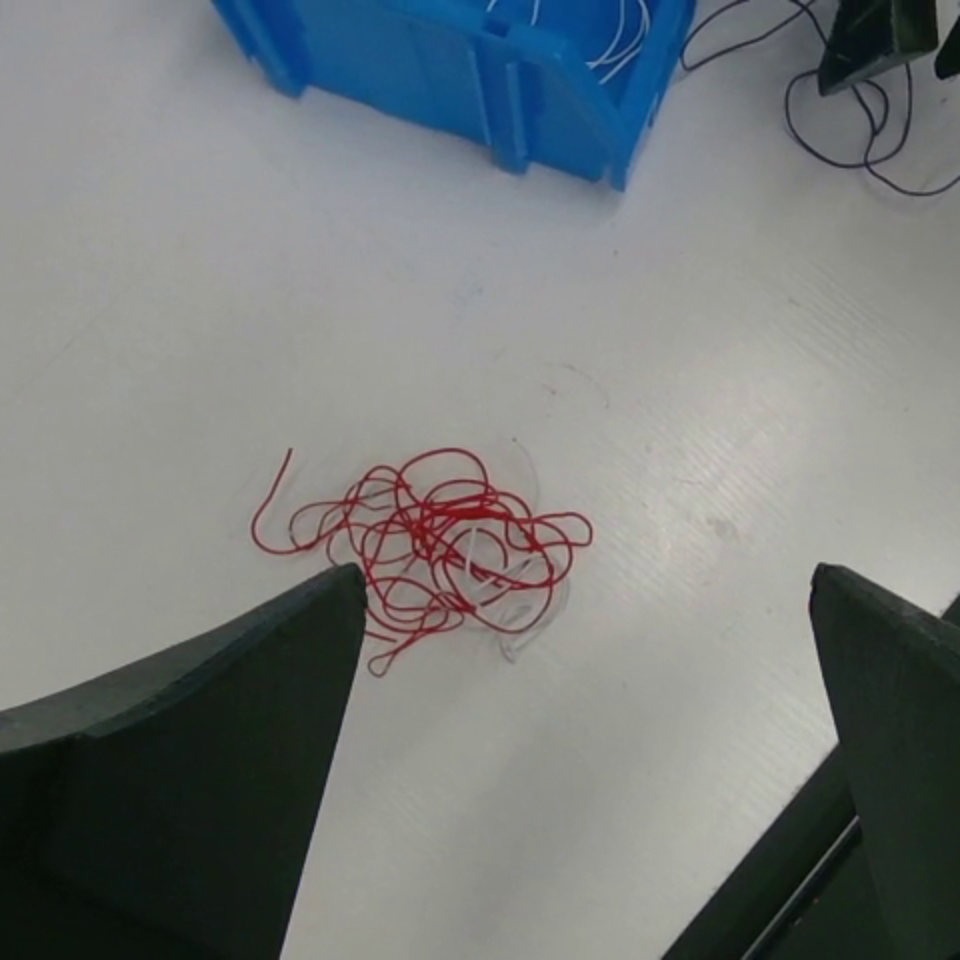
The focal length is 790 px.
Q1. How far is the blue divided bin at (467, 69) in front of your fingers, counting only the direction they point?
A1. around 11.9 in

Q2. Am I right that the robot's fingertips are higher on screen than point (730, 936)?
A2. yes

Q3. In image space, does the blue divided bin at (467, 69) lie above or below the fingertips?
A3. above

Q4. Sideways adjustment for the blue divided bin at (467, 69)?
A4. 2.3 in to the left

